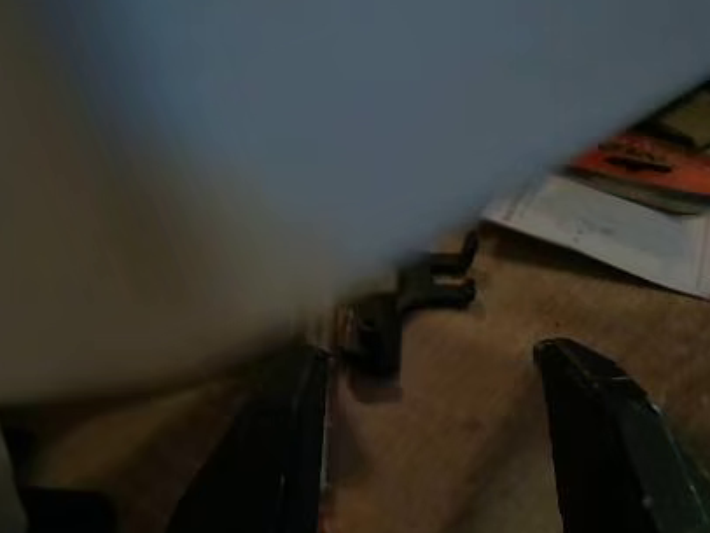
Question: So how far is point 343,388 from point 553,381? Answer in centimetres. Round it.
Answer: 11 cm

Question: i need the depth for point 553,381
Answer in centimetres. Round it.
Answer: 10 cm

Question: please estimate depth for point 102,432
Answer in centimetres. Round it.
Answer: 20 cm

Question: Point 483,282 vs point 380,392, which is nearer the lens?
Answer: Point 380,392

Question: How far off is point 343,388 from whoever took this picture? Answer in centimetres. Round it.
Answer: 21 cm

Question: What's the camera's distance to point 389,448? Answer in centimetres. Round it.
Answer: 19 cm

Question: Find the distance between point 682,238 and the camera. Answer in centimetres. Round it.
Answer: 26 cm

